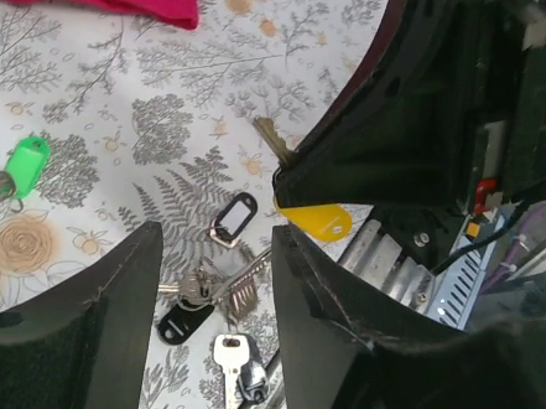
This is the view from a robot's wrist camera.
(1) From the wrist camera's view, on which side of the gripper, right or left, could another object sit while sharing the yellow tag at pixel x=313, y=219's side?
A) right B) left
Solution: A
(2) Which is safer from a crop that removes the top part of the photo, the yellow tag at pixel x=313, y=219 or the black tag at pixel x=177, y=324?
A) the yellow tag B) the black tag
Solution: B
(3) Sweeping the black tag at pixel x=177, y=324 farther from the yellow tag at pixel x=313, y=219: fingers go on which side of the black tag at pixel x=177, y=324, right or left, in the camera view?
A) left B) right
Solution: B
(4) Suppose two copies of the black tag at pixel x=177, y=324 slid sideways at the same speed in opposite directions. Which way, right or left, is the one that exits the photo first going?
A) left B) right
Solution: A
